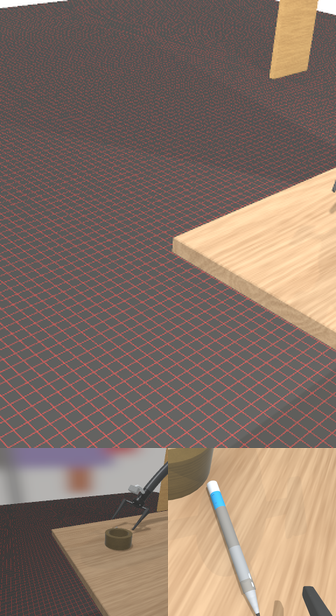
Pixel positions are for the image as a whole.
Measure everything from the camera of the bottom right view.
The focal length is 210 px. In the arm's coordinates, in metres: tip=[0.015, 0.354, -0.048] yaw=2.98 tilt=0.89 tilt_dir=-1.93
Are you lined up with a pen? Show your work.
Pen: pixel (233, 545)
Where the gripper would land if lowered vertically: (217, 598)
Error right in the image ≈ 0.011 m
Error up in the image ≈ 0.042 m
Image right, in the arm's axes = (cos(yaw), sin(yaw)) = (cos(2.98), sin(2.98)) = (-0.987, 0.161)
Image up, in the arm's axes = (-sin(yaw), cos(yaw)) = (-0.161, -0.987)
Move = error right · image right + error up · image up = 0.011 · (-0.987, 0.161) + 0.042 · (-0.161, -0.987) = (-0.018, -0.040) m
Goal = tip + move = (0.015, 0.354) + (-0.018, -0.040) = (-0.003, 0.314) m
Length of the move = √((-0.018)² + (-0.040)²) = 0.044 m
Lined up (within 0.02 m)? 0.044 ≥ 0.02, so no
